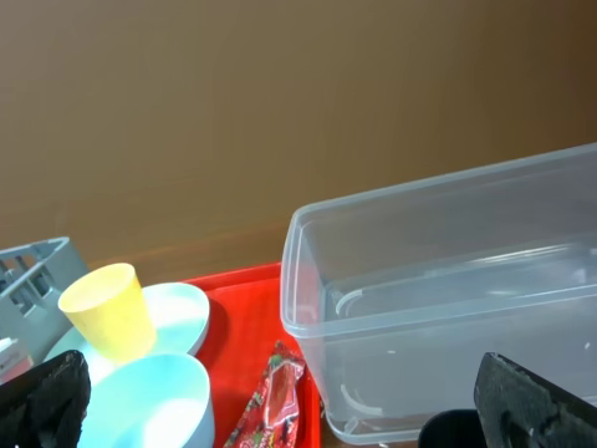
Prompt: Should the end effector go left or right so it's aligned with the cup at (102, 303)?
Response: Should be left.

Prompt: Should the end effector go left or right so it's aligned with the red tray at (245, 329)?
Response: Should be left.

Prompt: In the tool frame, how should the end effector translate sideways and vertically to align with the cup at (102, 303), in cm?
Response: The gripper should go 16.3 centimeters left and 14.4 centimeters down.

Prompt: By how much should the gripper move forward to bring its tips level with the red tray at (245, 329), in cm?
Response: Looks like 26.0 centimeters.

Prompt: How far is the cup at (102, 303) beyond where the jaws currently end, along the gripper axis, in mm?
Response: 226 millimeters or so.

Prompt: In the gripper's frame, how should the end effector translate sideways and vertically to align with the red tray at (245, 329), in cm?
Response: It's 3.9 centimeters left and 20.0 centimeters down.

